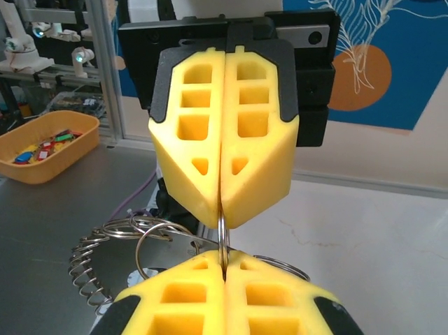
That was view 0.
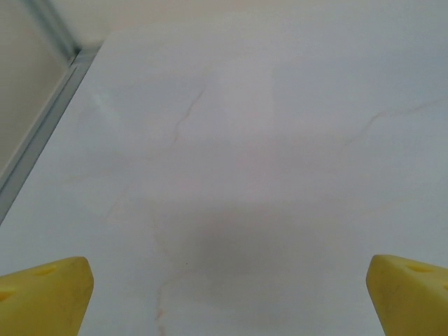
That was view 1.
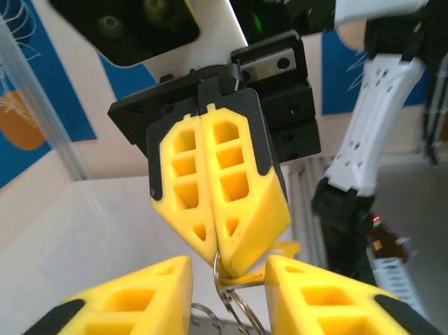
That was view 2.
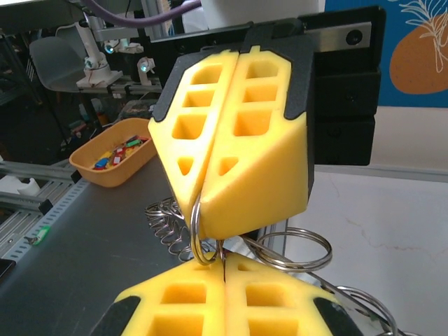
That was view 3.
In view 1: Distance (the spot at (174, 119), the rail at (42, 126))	0.235 m
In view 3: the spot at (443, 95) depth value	0.589 m
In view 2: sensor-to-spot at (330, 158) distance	0.752 m
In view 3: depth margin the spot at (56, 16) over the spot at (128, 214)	0.169 m
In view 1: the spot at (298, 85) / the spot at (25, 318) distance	0.334 m
